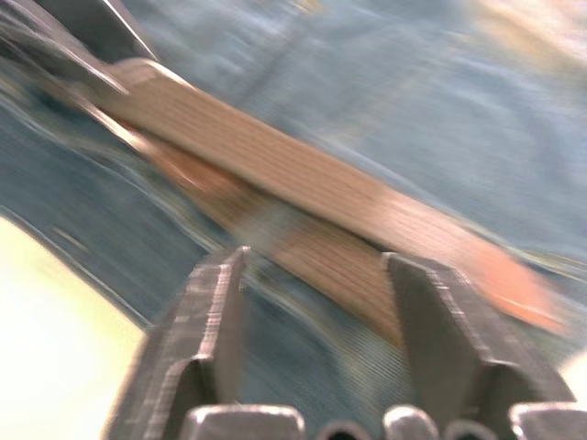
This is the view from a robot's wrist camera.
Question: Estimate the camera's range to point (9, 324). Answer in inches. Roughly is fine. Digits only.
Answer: 5

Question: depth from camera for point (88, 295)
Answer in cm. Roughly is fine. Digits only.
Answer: 14

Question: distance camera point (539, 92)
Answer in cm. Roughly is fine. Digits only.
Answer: 24

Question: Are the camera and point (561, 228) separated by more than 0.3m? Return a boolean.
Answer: False

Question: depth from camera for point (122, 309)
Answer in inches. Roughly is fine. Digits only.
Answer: 5

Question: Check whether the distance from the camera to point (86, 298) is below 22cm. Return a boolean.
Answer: True

